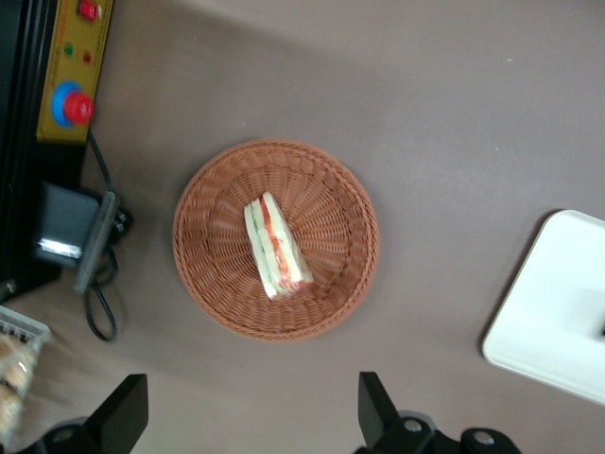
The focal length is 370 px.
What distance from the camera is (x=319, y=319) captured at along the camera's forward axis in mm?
547

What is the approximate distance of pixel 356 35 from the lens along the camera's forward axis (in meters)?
0.51

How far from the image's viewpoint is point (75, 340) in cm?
62.6

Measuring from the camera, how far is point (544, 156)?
20.78 inches

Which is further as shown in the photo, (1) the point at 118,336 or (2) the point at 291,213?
(1) the point at 118,336

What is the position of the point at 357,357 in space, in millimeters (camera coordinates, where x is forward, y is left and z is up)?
(605, -87, -209)

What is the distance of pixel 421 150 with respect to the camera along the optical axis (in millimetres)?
535

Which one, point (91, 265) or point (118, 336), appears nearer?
point (91, 265)

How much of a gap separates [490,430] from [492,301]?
52.3 cm

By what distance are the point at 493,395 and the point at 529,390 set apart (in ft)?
0.19

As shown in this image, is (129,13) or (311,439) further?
(311,439)

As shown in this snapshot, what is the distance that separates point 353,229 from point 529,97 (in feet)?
1.01

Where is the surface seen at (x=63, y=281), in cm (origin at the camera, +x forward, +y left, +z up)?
(60.6, 40.2, -8.3)

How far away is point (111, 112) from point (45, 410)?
0.54m

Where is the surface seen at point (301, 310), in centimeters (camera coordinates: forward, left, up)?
(56.7, 0.6, -12.2)

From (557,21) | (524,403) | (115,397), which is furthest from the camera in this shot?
(524,403)

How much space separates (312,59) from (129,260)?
0.42 m

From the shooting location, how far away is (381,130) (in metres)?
0.53

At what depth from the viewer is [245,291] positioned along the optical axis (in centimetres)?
57.3

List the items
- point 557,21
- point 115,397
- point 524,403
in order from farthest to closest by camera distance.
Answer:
1. point 524,403
2. point 557,21
3. point 115,397

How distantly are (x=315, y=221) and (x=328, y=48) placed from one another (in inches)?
9.70

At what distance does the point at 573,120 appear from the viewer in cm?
51.6

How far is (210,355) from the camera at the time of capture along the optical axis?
2.029 feet
